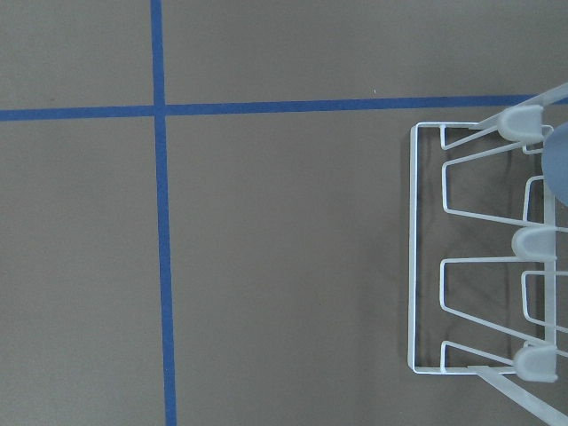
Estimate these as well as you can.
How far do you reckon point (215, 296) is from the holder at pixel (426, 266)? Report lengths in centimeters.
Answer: 20.2
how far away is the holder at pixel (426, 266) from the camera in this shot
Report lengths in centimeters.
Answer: 39.1
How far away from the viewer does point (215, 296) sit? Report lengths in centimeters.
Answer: 38.5
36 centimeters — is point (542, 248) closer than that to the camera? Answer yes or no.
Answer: yes
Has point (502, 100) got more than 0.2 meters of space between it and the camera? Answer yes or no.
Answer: yes
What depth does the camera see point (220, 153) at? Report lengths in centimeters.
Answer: 38.7
